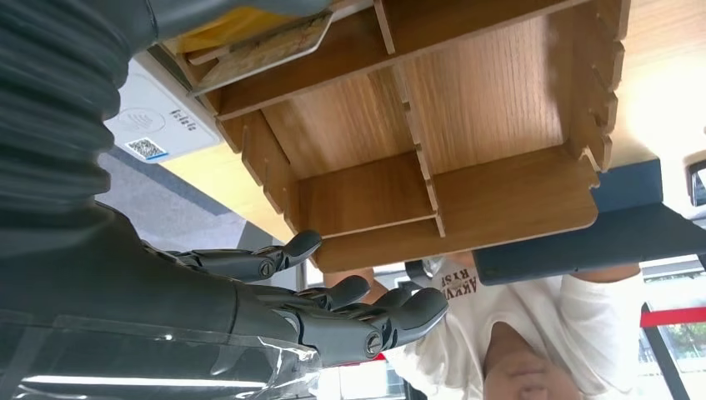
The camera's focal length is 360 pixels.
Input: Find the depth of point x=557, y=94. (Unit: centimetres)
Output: 23.4 centimetres
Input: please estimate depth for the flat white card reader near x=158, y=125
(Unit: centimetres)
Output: 28.1 centimetres
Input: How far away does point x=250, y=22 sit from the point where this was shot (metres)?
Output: 0.173 metres
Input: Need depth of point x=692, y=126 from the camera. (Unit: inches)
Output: 16.6 inches
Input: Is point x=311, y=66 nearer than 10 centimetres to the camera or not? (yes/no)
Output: No
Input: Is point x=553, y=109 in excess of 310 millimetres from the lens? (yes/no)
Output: No
